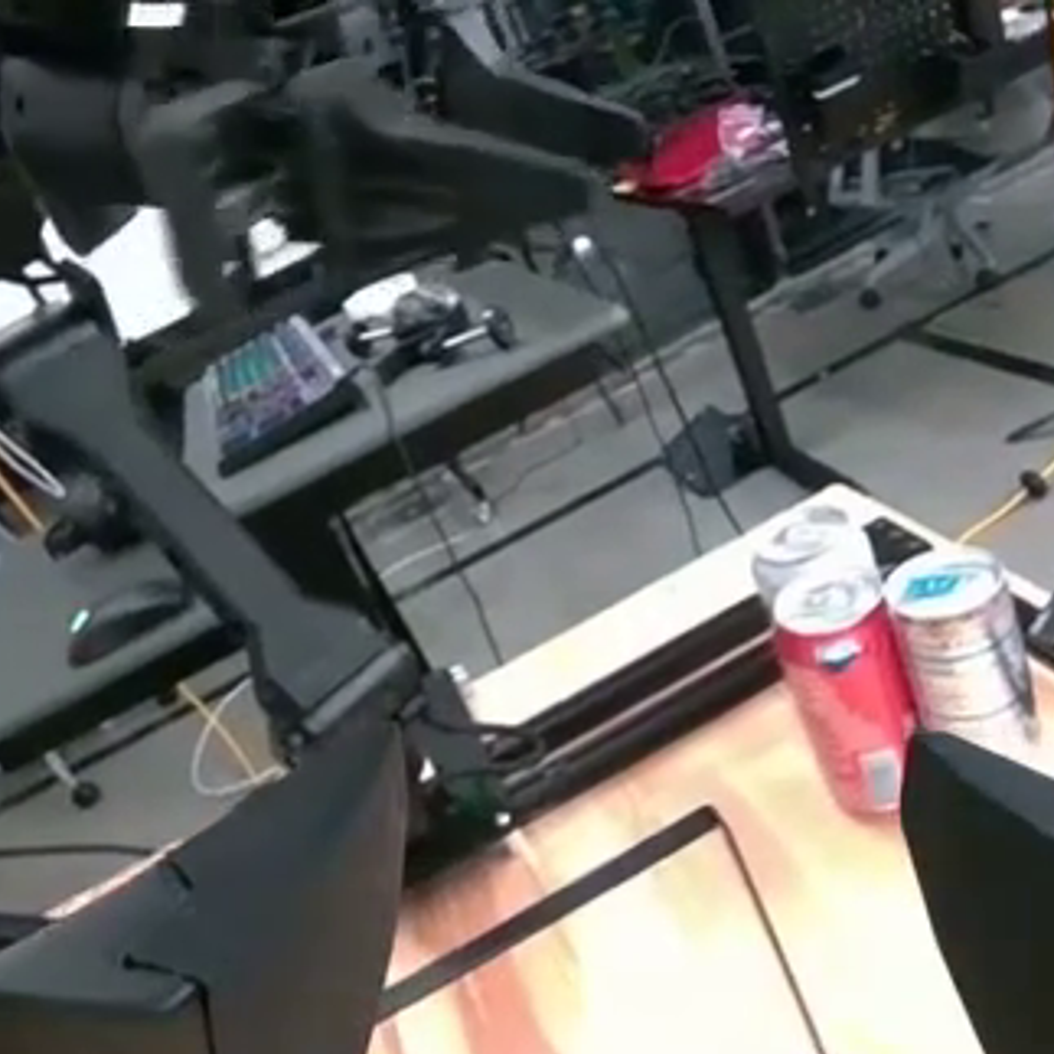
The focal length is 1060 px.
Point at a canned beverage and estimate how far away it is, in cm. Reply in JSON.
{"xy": [947, 598], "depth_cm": 46.2}
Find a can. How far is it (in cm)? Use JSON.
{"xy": [833, 634], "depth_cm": 49.7}
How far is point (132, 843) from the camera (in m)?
2.503
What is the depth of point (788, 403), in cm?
322.1
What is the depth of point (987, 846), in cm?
8.8
